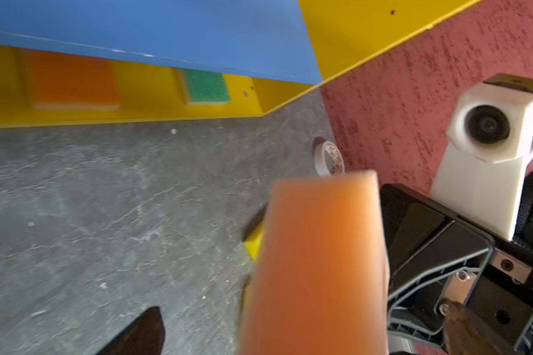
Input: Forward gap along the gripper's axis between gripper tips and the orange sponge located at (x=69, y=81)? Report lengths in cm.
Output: 21.2 cm.
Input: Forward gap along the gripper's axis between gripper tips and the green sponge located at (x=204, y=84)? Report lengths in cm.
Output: 34.1 cm.
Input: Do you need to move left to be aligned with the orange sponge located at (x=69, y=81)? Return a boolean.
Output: True
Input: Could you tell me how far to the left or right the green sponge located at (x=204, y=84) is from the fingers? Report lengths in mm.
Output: Left: 135 mm.
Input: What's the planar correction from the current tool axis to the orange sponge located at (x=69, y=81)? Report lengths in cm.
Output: Left: 21.9 cm, then up: 2.8 cm.
